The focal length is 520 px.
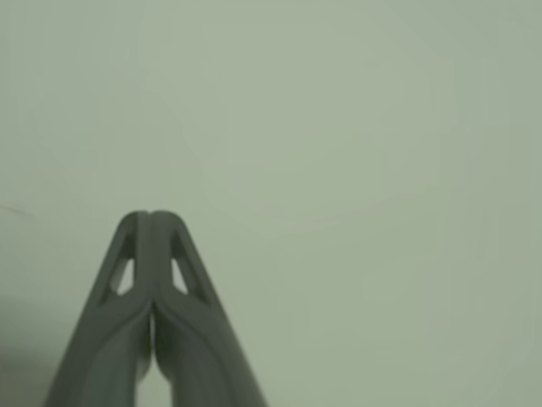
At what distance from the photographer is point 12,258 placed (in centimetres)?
66.4

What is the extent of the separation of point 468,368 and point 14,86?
0.72m

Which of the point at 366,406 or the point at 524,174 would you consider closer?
the point at 524,174

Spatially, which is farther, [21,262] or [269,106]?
[21,262]

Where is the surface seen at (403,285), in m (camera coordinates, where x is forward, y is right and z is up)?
(0.718, 0.163, -0.103)

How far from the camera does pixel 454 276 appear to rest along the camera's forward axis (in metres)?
0.71

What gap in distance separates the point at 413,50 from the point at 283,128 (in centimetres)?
14.7

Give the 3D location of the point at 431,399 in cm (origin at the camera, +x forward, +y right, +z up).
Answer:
(85.6, 23.2, -28.9)

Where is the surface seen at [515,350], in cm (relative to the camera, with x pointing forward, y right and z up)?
(78.9, 32.2, -19.5)

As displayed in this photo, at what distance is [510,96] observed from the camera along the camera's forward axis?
560 mm

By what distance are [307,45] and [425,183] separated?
0.21 meters

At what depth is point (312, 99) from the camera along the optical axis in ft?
1.81

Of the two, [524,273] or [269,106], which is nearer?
[269,106]

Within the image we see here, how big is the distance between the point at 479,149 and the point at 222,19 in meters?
0.30

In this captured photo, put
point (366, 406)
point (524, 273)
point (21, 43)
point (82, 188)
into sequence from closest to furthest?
point (21, 43) → point (82, 188) → point (524, 273) → point (366, 406)

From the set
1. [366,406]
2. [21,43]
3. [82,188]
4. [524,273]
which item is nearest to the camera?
[21,43]

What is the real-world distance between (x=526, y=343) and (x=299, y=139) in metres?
0.44

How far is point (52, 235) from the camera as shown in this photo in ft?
2.11

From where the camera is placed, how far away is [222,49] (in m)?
0.51

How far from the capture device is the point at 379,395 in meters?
0.85

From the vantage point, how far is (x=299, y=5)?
1.610 ft

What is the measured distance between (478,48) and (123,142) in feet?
1.22

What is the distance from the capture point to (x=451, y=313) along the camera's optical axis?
2.454 feet
